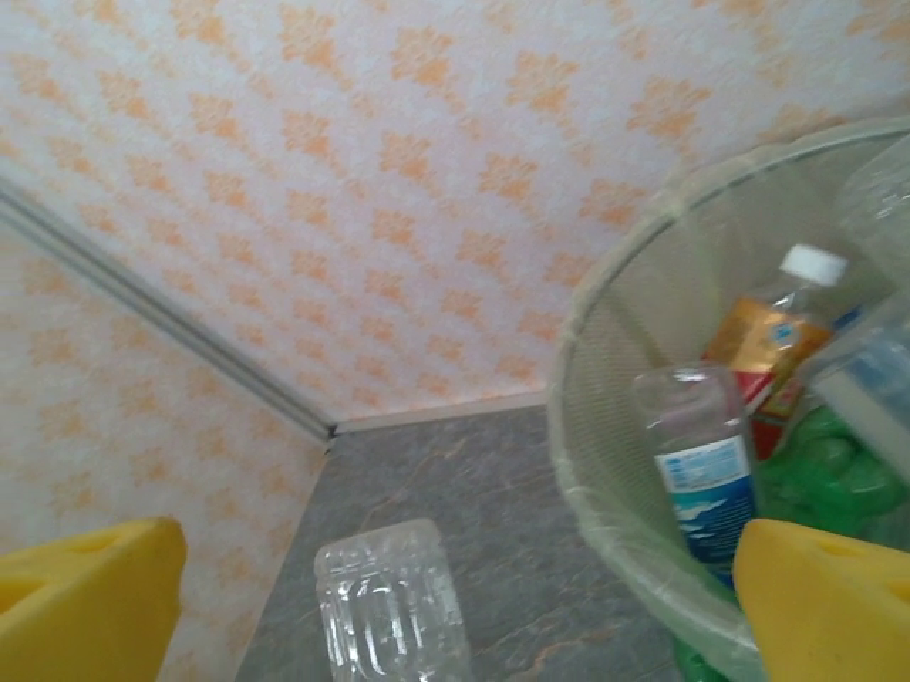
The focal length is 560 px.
Which way should the white cap located at (811,263) slide to reach the nearer side edge of the photo, right or left?
=> right
Sweeping your gaze up the frame from its lower edge, which would you notice first, the bottle located at (690,411) or the white cap located at (811,263)?
=> the bottle
